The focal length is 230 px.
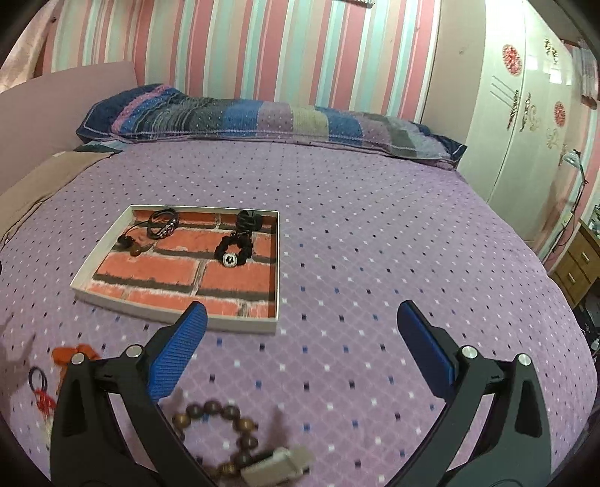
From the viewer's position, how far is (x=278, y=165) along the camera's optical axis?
2.430ft

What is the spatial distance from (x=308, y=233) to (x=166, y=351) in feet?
1.316

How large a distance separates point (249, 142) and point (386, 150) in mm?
649

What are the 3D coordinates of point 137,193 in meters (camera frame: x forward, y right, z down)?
(0.510, -0.440, -0.122)

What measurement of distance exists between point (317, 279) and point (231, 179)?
0.401 meters

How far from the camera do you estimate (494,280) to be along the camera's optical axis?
1.298 feet

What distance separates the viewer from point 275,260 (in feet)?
1.258

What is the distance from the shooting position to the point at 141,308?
0.236 metres

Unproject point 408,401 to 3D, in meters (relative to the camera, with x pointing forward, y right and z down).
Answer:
(0.206, 0.132, 0.198)

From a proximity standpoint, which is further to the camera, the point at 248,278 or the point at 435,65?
the point at 435,65

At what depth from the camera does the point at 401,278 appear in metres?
0.384

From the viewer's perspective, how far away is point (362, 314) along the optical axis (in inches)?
12.45

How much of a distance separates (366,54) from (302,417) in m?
1.843

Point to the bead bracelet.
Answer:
(225,435)

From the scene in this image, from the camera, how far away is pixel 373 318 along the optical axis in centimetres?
31.1

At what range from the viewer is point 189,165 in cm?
68.2

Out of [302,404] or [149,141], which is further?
[149,141]

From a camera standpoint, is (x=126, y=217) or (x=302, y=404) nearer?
(x=302, y=404)
